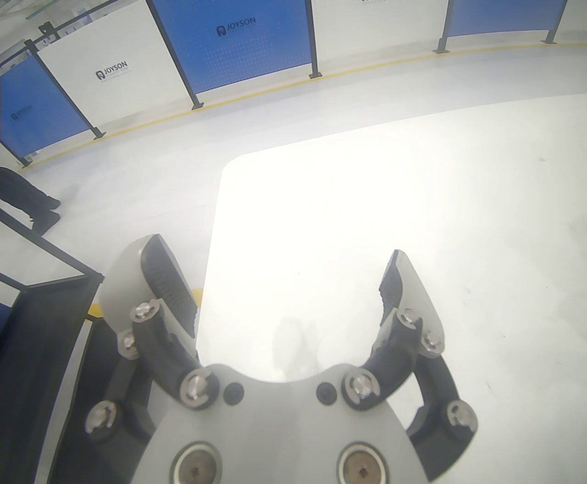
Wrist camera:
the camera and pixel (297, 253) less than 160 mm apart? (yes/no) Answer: no
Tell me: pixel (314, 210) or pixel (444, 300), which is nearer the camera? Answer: pixel (444, 300)
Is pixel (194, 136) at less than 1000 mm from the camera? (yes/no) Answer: no
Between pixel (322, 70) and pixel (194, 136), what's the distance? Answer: ~1651 mm
